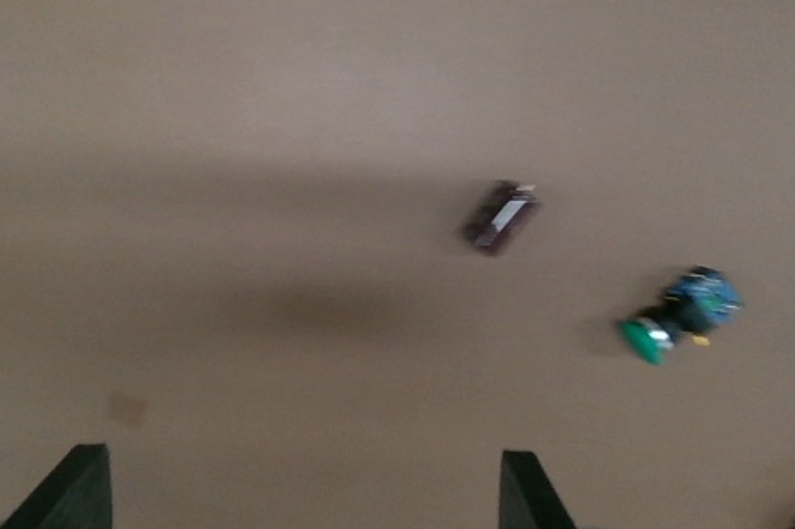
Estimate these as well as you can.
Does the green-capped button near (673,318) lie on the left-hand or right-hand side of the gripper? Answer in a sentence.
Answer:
With respect to the fingers, the green-capped button near (673,318) is located on the right.
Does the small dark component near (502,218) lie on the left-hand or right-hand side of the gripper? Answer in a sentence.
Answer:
With respect to the fingers, the small dark component near (502,218) is located on the right.
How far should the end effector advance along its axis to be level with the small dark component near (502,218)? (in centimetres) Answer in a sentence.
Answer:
Ignoring sideways offset, the small dark component near (502,218) is ahead of the fingertips along the tool axis by 30.5 centimetres.
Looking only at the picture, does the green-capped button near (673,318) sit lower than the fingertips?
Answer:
No.
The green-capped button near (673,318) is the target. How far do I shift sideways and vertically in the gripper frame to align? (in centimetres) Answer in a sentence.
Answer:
The in-plane displacement from the gripper axis to the green-capped button near (673,318) amounts to 24.4 centimetres to the right and 4.7 centimetres down.
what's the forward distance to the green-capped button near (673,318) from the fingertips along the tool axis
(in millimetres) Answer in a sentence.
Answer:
Only counting the approach direction, the green-capped button near (673,318) is forward of the fingertip plane by 308 millimetres.
